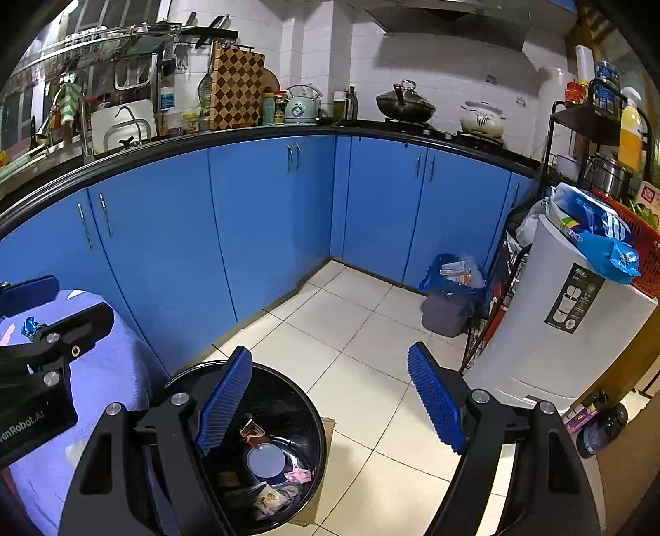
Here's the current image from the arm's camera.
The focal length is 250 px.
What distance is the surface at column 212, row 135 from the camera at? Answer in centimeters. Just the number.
60.7

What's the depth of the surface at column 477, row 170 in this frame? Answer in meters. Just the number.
0.854

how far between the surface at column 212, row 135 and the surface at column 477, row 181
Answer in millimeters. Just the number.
1007

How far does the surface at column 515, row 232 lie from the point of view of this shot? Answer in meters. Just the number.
0.780

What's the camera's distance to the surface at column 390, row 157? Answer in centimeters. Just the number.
103.9

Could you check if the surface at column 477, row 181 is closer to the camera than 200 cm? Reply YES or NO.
YES

